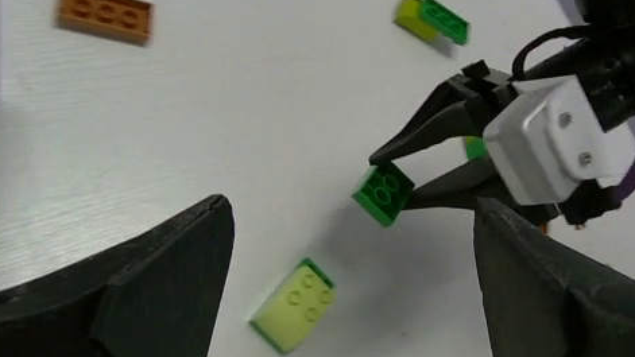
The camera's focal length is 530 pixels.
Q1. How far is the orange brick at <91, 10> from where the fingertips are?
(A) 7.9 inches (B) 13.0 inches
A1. B

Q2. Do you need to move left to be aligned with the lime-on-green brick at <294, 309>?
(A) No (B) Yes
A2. B

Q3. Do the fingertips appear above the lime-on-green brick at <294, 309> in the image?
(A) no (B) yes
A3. B

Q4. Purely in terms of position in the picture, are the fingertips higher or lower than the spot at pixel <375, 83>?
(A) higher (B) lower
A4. B

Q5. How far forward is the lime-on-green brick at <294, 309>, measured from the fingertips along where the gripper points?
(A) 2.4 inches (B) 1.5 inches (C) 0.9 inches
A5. A

